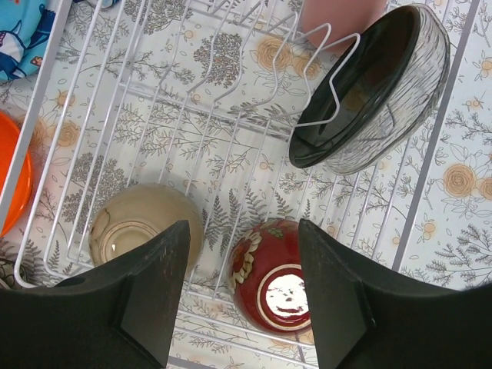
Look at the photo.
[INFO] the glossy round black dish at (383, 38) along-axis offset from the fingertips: 15.9 cm
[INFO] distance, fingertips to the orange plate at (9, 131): 30.4 cm
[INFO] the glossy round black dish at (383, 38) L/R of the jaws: right
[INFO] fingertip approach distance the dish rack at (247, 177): 14.8 cm
